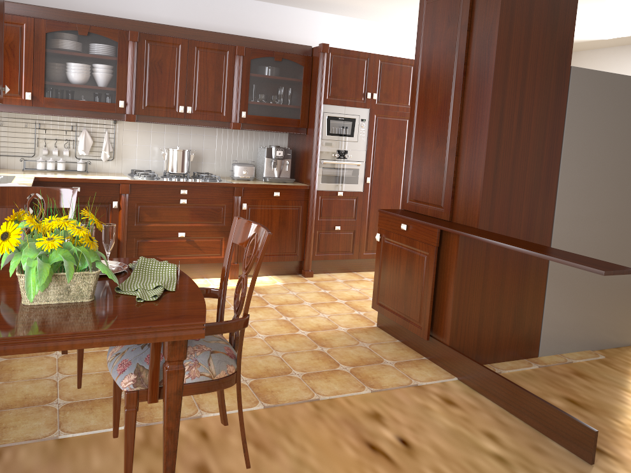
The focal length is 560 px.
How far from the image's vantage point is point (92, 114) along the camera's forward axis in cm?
423

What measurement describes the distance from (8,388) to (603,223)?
135 inches

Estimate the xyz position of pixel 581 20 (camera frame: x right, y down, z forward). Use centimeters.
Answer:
(238, -193, 491)

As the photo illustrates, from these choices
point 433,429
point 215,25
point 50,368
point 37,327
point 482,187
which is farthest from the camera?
point 215,25

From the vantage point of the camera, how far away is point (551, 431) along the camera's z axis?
8.32 ft

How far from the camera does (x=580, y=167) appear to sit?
3.37m

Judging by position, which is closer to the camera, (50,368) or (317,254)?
(50,368)

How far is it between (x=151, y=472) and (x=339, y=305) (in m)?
2.31

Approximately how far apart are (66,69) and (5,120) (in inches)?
29.2

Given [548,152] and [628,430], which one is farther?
[548,152]

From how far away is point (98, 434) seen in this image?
232 cm

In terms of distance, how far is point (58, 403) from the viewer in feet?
8.27

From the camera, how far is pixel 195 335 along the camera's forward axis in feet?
4.67

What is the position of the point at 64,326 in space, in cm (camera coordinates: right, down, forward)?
(-58, 21, 133)

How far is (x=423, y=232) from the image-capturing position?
326 cm

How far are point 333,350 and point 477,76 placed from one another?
1774 mm

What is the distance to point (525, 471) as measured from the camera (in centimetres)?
229

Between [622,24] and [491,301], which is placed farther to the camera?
[622,24]

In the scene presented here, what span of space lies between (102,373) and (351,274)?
9.17ft

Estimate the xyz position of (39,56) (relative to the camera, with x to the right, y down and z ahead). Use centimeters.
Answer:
(-200, -130, 399)

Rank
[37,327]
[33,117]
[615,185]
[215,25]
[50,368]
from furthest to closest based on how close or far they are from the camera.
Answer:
1. [215,25]
2. [33,117]
3. [615,185]
4. [50,368]
5. [37,327]

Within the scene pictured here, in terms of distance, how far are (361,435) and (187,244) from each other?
8.46 feet

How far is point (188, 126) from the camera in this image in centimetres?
498
